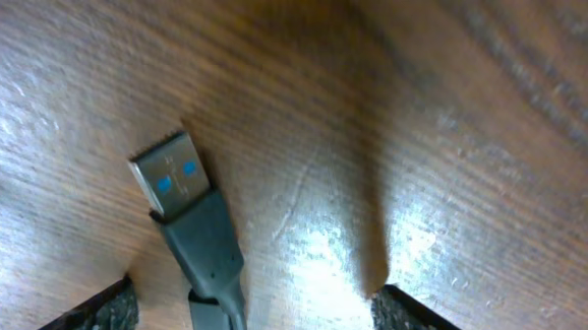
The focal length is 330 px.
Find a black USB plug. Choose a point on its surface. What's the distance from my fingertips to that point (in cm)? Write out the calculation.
Where the fingertips would meet: pixel (260, 299), depth ~ 9.5 cm
Black USB plug: pixel (188, 213), depth ~ 7.3 cm
Ahead = object depth - fingertip depth = 7.3 - 9.5 = -2.2 cm
Right of the fingertips ~ -1.5 cm
Down from the fingertips ~ -2.7 cm
Straight-line distance = sqrt(ahead**2 + right**2 + down**2) = sqrt((-2.2)**2 + (-1.5)**2 + (-2.7)**2) = 3.8 cm
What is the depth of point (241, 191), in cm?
7.7
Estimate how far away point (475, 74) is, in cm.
6.2
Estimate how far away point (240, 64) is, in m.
0.06
